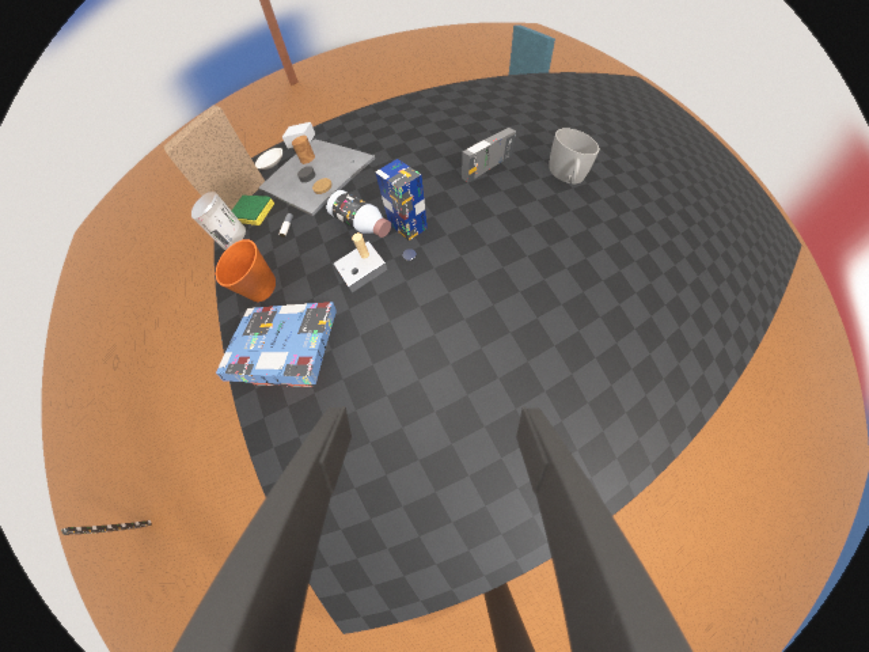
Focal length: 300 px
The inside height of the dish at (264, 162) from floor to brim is 14mm.
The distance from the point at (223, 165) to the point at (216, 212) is 140mm.
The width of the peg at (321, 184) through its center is 41mm.
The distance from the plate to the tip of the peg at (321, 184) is 8mm.
